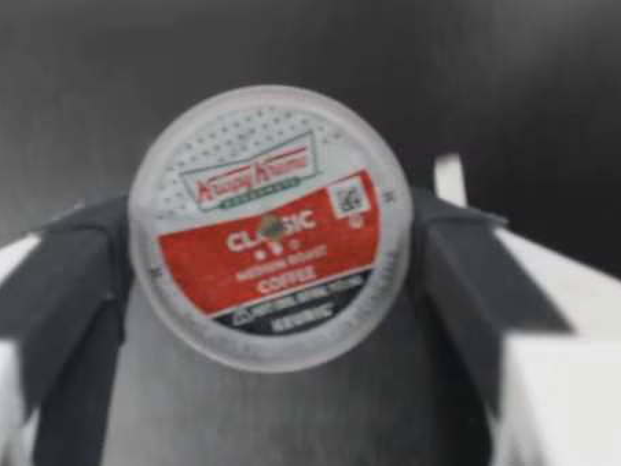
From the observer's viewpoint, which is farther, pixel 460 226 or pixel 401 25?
pixel 401 25

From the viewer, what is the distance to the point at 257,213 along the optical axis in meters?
0.117

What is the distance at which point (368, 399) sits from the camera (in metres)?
0.286

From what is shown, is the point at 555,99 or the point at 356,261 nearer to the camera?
the point at 356,261

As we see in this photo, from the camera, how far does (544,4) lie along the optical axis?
1.153 feet

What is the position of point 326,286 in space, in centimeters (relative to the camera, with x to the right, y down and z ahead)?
(0.2, 0.7, 11.7)

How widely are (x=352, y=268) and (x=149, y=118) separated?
24.9cm

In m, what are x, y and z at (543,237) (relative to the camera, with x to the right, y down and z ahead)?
(0.080, 0.001, 0.306)

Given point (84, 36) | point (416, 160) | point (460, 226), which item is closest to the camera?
point (460, 226)

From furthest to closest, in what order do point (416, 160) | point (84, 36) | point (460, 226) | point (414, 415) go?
point (84, 36) > point (416, 160) > point (414, 415) > point (460, 226)

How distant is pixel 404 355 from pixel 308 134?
18.6cm

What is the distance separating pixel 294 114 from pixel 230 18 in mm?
268

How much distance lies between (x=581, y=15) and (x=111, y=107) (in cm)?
19.0

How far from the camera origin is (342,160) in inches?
4.54

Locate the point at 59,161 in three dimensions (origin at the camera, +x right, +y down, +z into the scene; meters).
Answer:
(-0.101, -0.029, 0.347)

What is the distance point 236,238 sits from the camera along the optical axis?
0.117 metres

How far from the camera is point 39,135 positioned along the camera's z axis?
13.96 inches

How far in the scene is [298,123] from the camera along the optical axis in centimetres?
11.5

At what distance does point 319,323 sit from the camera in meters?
0.118

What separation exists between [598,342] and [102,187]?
28.8 centimetres

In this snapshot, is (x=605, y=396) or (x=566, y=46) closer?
(x=605, y=396)

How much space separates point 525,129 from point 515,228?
0.136ft

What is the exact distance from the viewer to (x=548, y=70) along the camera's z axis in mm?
337
